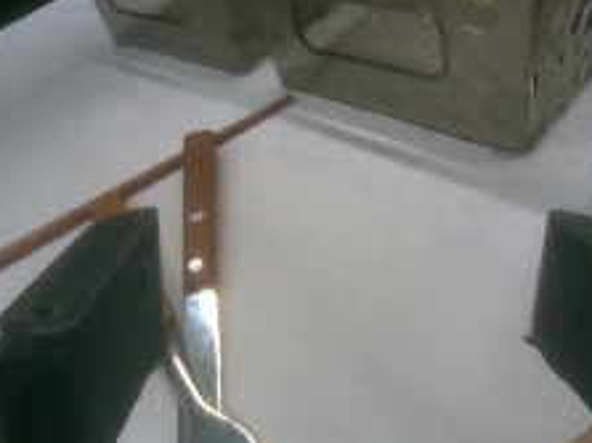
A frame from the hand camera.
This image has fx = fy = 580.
**Answer this for the image: the fork located at (221,441) closer to the camera than pixel (585,38)? Return a boolean.**
true

**Estimate depth: pixel (197,415).**
19.1 cm

**Roughly how much farther back than pixel (59,409) is pixel (484,133)?**
17.7 cm

**What depth would a depth sensor at the camera report for pixel (396,303)?**
20.7 cm

**Could you estimate how far pixel (489,96) is from the camera?**
22.8 cm

**Report the depth value at pixel (505,187).**
23.3 cm

**If you measured straight from pixel (59,409) to the fork located at (221,441) with a ruler, what would you get?**
12.5 cm

